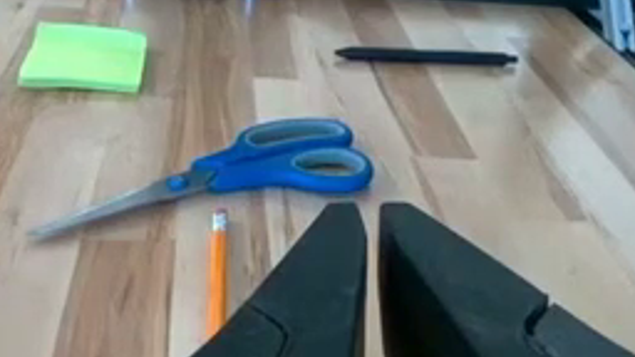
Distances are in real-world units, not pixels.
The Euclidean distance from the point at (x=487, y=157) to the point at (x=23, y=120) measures 27.8 centimeters.
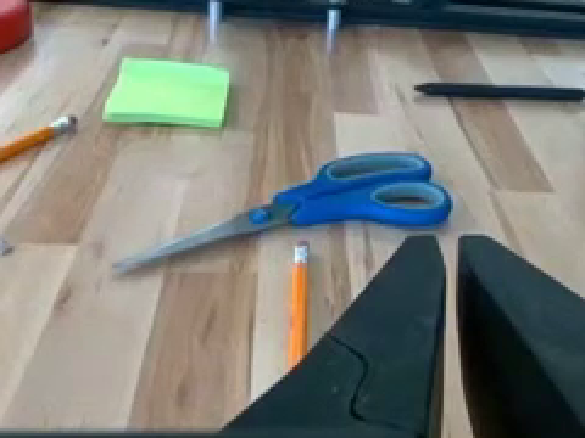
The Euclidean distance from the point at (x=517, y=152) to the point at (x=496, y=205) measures 7.9 centimeters.
